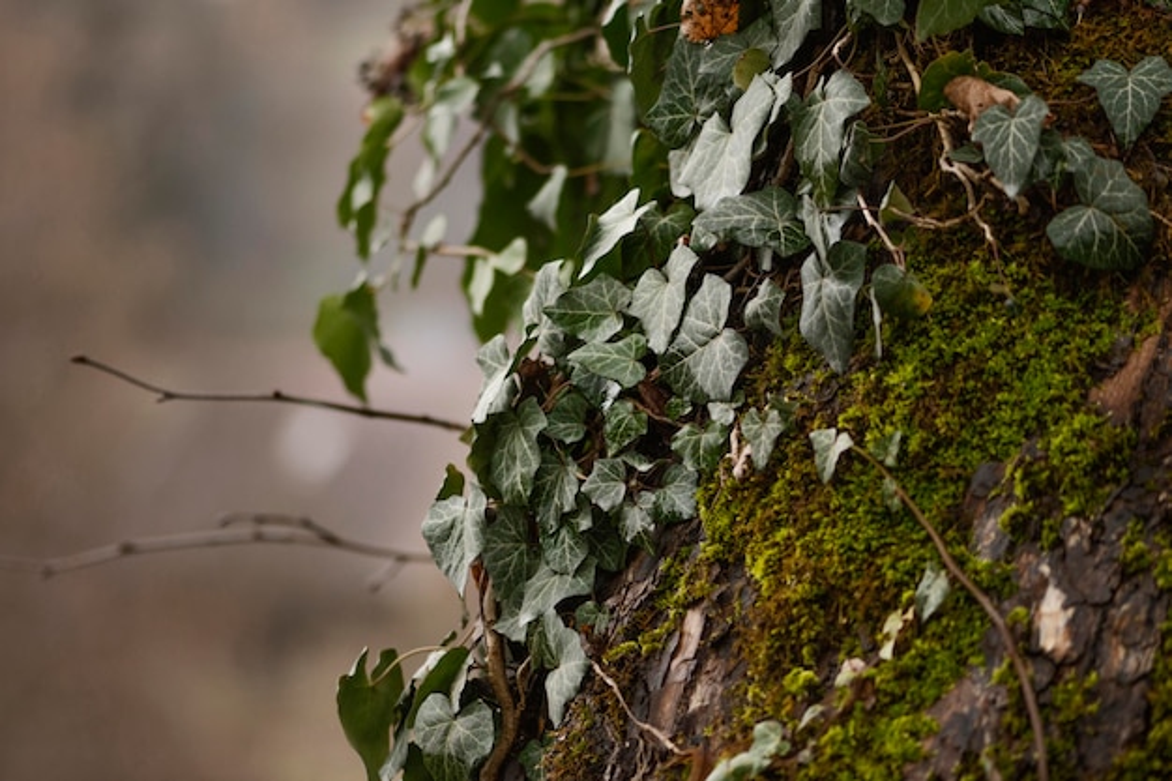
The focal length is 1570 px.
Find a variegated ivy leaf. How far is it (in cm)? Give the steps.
Pixel: (727, 147)
Edge pixels: (695, 203), (772, 75)
Size in the image = sqrt((772 - 695)^2 + (203 - 75)^2) = 149 px
True size: about 4.4 cm
Depth = focal length * true size / size in the image = 1570 * 4.4 / 149 = 46.4 cm
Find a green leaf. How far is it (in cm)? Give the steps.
Pixel: (369, 173)
Edge pixels: (358, 255), (386, 96)
Size in the image = sqrt((386 - 358)^2 + (255 - 96)^2) = 161 px
True size: about 6.9 cm
Depth = focal length * true size / size in the image = 1570 * 6.9 / 161 = 67.3 cm
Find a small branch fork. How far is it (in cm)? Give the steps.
Pixel: (270, 397)
Edge pixels: (72, 360), (465, 427)
Size in the image = sqrt((465 - 72)^2 + (427 - 360)^2) = 399 px
True size: about 15.0 cm
Depth = focal length * true size / size in the image = 1570 * 15.0 / 399 = 59.0 cm
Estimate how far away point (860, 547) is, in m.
0.418
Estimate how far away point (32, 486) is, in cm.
88.2
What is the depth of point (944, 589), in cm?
40.3
